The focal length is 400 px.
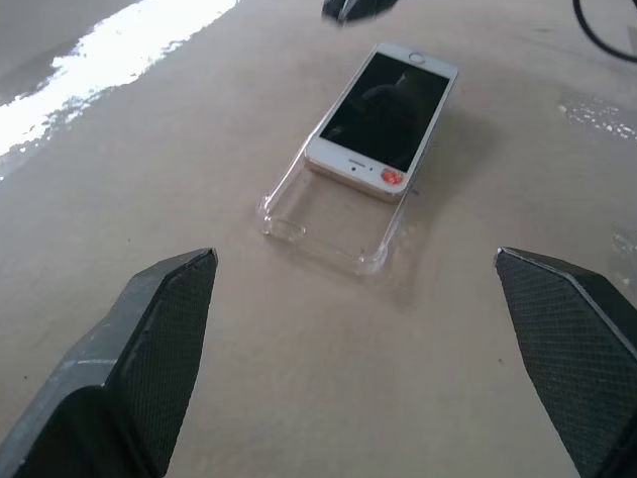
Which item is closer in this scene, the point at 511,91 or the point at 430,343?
the point at 430,343

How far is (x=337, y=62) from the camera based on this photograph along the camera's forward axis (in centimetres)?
26.1

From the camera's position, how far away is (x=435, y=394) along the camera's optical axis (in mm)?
140

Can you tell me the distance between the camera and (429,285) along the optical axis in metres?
0.170

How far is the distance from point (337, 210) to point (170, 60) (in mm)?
135

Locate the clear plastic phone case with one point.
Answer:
(325, 222)

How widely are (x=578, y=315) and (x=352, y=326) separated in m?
0.092

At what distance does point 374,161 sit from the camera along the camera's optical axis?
194mm

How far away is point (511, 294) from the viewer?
96mm

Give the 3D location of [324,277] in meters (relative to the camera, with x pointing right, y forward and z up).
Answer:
(0.003, 0.166, -0.016)

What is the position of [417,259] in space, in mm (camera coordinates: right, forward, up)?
(44, 177, -9)

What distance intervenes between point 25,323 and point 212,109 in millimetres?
133

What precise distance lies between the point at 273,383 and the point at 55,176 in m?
0.128

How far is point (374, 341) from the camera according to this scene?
0.151 meters

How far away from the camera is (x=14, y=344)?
0.422 feet

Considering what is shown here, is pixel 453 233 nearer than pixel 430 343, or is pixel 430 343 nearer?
pixel 430 343

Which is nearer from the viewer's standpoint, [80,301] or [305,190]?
[80,301]

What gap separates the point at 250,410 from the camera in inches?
5.04
